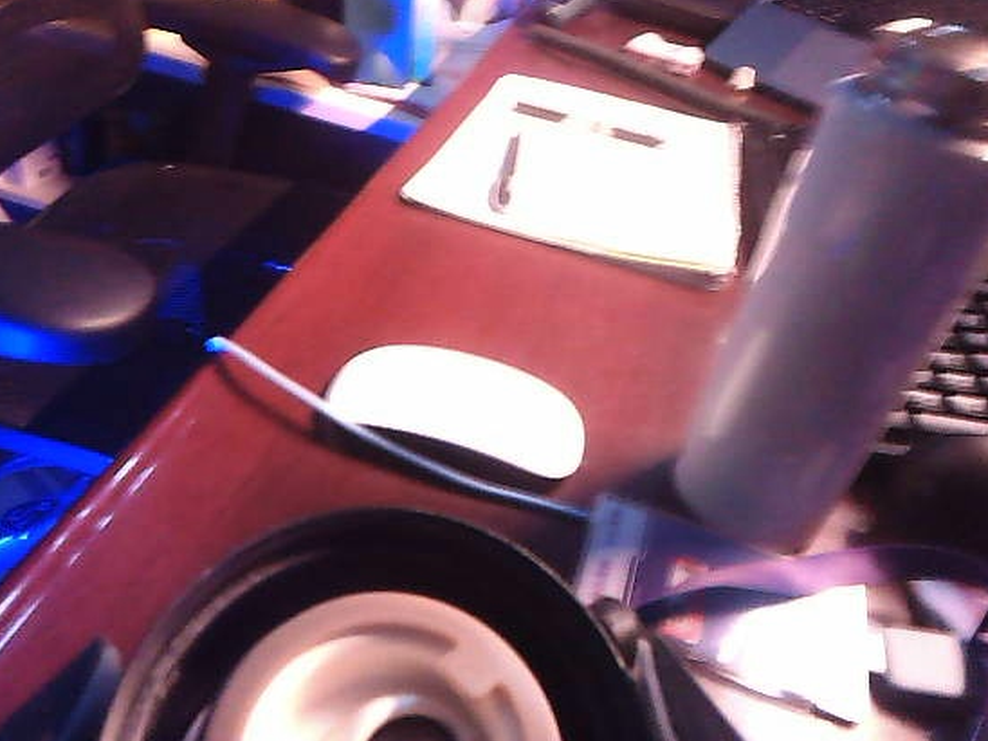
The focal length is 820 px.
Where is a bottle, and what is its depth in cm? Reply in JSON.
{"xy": [900, 211], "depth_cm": 25.5}
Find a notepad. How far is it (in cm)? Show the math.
Location: (559, 164)
Edges: (449, 138), (738, 207)
Apparent size = sqrt((738 - 449)**2 + (207 - 138)**2) = 297 px
True size ~ 22.2 cm
Distance = focal length * true size / apparent size = 820 * 22.2 / 297 = 61.3 cm
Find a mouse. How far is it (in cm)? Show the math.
Location: (467, 401)
Edges: (341, 368), (585, 438)
Apparent size = sqrt((585 - 341)**2 + (438 - 368)**2) = 254 px
True size ~ 11.7 cm
Distance = focal length * true size / apparent size = 820 * 11.7 / 254 = 37.8 cm
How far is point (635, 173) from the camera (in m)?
0.628
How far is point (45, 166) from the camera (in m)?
1.379
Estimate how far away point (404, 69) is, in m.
1.064
